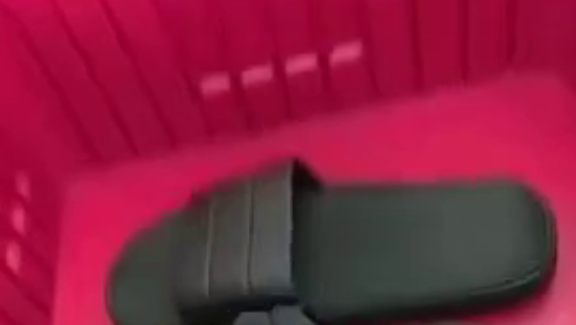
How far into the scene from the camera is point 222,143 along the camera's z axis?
21.22 inches

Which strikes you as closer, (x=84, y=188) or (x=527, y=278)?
(x=527, y=278)

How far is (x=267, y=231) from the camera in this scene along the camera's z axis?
0.411m

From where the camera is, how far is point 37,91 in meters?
0.484

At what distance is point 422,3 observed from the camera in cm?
46.4

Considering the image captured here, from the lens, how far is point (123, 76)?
483 mm

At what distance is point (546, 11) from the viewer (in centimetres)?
46.4

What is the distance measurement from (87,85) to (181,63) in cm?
7.1

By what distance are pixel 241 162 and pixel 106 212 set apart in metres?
0.112

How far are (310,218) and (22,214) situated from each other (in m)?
0.204

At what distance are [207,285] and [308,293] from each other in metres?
0.060

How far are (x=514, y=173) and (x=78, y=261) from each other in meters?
0.311

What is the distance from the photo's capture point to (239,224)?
0.423m

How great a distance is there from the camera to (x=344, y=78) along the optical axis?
0.505 meters

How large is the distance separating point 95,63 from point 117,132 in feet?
0.216

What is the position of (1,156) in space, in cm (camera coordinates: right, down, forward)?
(-20.0, -0.5, 46.5)

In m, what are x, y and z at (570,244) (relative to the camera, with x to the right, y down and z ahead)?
(0.168, 0.050, 0.437)

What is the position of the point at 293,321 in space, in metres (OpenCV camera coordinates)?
(0.001, 0.023, 0.099)

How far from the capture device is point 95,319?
46.9cm
